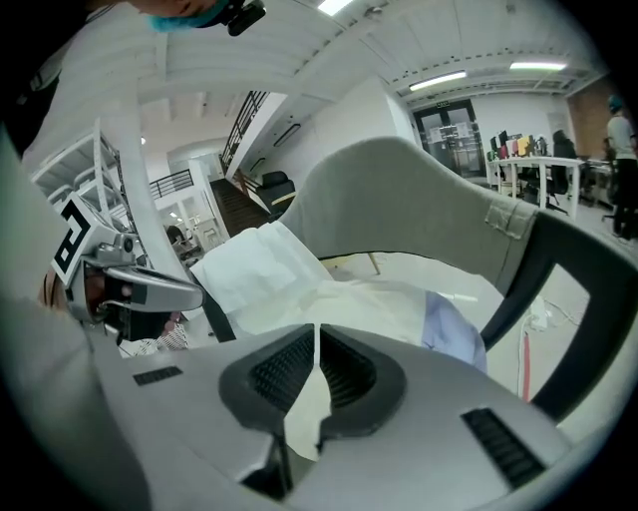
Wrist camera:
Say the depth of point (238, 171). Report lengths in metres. around 4.909 metres
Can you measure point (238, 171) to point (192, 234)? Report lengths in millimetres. around 3044 millimetres
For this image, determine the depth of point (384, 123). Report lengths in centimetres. around 224.4 centimetres
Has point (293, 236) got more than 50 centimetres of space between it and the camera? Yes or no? no
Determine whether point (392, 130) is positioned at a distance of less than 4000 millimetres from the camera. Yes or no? yes
